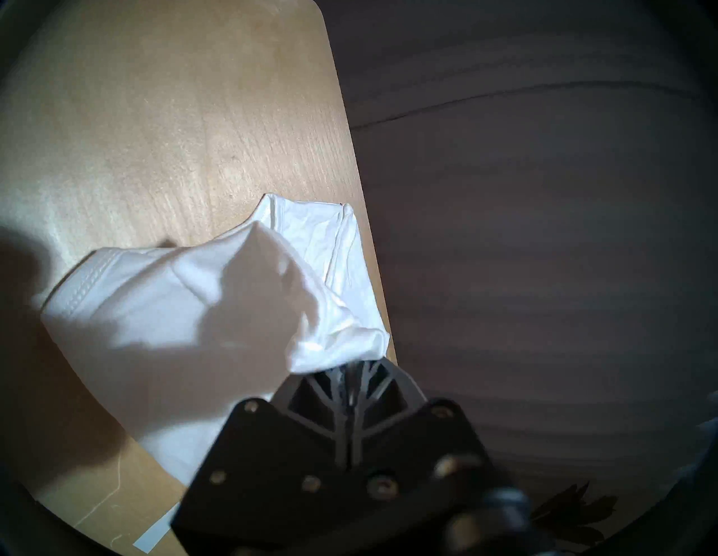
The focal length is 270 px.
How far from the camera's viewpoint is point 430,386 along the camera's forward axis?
1142 millimetres

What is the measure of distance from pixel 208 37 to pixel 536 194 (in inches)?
31.31

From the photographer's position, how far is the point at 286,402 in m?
0.08

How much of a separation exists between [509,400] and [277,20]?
1258mm

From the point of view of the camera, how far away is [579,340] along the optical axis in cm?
77.8

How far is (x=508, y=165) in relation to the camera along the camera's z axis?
2.261 feet

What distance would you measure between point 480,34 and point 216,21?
2.404 feet

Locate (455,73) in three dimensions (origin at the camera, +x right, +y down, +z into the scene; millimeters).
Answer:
(265, -538, 648)

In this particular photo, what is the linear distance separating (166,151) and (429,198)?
773 millimetres

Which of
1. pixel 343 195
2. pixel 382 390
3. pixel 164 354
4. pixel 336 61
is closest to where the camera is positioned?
pixel 382 390

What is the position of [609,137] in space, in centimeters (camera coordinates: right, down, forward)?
(63.7, -34.8, 54.2)

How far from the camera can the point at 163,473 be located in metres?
0.13

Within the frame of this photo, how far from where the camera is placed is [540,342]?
844 millimetres

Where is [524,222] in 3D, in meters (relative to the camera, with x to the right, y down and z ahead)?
(0.477, -0.152, 0.725)

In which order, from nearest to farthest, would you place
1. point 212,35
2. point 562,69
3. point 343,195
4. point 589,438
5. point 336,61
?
point 212,35 < point 343,195 < point 562,69 < point 336,61 < point 589,438

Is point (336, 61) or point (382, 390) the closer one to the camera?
point (382, 390)

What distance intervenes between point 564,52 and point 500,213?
45.5 centimetres

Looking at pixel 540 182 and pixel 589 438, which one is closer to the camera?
pixel 540 182

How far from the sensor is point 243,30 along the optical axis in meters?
0.18

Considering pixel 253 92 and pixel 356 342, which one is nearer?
pixel 356 342

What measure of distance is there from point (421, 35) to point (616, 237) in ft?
2.49

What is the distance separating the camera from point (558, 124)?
23.30 inches

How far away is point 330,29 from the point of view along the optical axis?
718 millimetres
